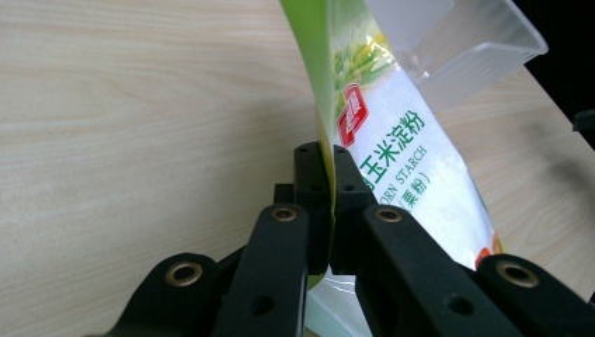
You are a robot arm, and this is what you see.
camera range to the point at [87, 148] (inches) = 5
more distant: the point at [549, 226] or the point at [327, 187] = point at [549, 226]
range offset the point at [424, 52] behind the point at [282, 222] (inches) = 10
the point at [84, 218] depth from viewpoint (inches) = 5
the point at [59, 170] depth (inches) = 5
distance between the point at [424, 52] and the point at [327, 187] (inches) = 12
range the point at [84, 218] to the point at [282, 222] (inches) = 4
